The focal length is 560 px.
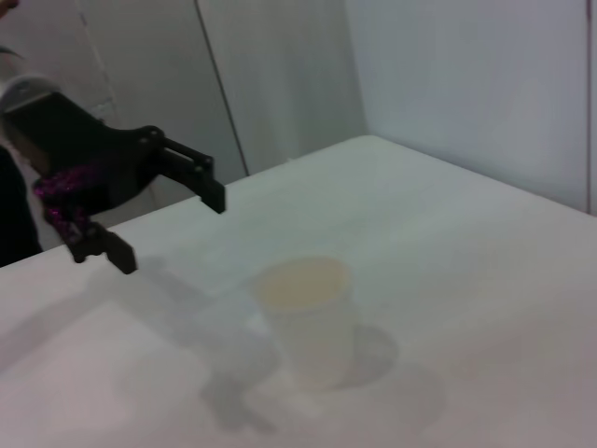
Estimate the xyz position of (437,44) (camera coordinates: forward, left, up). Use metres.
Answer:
(0.678, -0.158, 0.216)

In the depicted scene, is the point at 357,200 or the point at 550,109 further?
the point at 357,200

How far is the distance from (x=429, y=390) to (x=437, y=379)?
0.01 m

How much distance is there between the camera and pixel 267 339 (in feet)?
1.61

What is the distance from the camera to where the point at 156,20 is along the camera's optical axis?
72.40 inches

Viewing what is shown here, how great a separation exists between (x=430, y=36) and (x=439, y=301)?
0.35 meters

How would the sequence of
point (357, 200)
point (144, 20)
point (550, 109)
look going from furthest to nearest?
1. point (144, 20)
2. point (357, 200)
3. point (550, 109)

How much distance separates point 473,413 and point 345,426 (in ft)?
0.28

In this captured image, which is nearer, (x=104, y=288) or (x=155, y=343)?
(x=155, y=343)

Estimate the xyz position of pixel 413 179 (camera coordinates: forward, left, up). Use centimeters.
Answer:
(72.2, -13.9, 5.9)

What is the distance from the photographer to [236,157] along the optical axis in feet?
6.88

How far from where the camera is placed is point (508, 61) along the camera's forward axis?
59.7cm

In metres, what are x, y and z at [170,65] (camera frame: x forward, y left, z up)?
(1.905, 0.451, 0.535)

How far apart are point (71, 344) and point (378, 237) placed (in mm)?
324

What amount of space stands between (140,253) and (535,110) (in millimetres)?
473

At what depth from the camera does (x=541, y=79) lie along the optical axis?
0.57 meters

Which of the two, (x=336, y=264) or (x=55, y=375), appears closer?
(x=336, y=264)

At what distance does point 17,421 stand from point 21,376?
0.198 feet

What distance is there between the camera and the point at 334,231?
2.100 feet

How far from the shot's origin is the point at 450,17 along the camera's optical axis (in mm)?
642

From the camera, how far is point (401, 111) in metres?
0.80

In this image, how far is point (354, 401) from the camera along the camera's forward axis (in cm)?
40.7

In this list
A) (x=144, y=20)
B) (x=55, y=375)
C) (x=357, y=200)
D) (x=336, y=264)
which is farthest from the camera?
(x=144, y=20)
